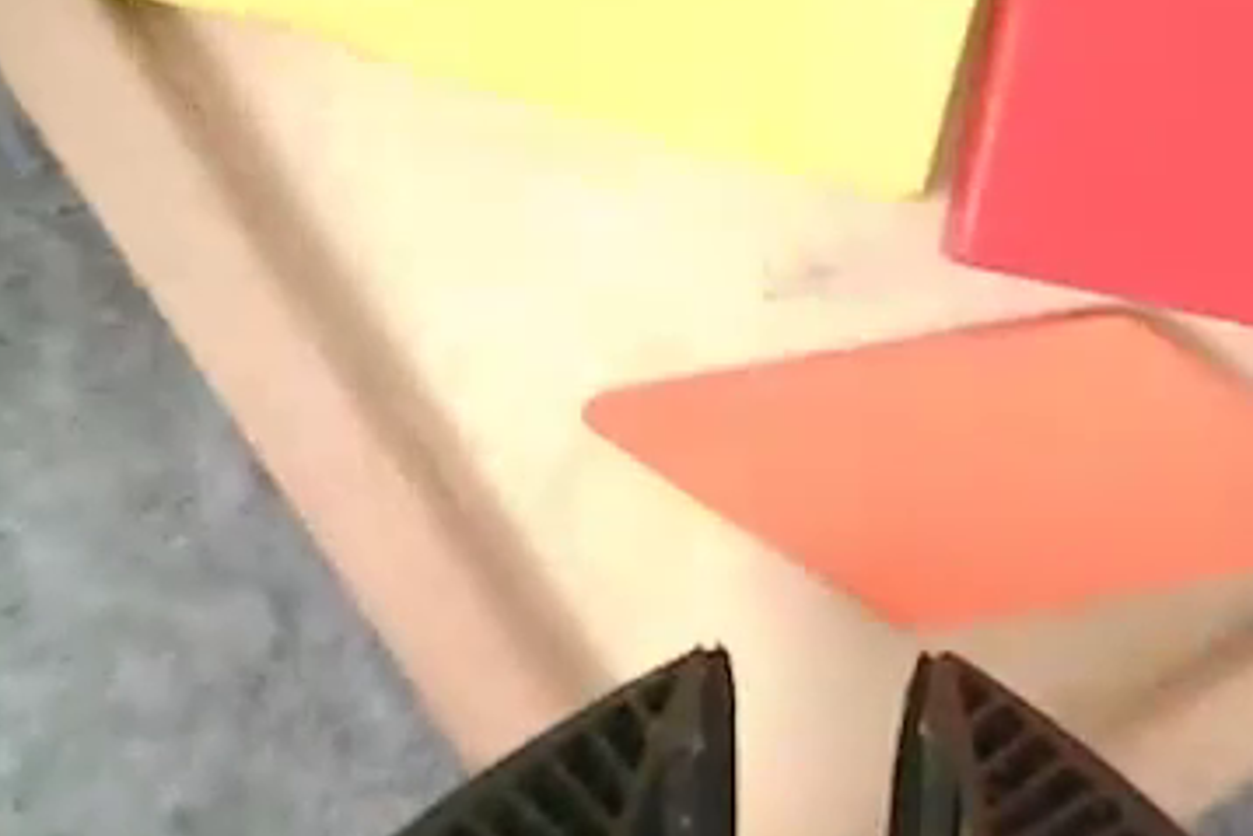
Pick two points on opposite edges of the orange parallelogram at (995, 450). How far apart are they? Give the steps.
Actual span ~ 2.8 cm
Edges: (975, 328), (1024, 617)
Apparent span = sqrt((1024 - 975)**2 + (617 - 328)**2) = 293 px
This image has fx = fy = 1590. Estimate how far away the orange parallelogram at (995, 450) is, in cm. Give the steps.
Distance = focal length * actual span / apparent span = 1590 * 2.8 / 293 = 15.2 cm
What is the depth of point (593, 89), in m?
0.129
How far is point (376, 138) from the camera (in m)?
0.137
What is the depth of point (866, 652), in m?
0.150
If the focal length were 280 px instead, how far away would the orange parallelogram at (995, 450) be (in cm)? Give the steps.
Distance = focal length * actual span / apparent span = 280 * 2.8 / 293 = 2.7 cm
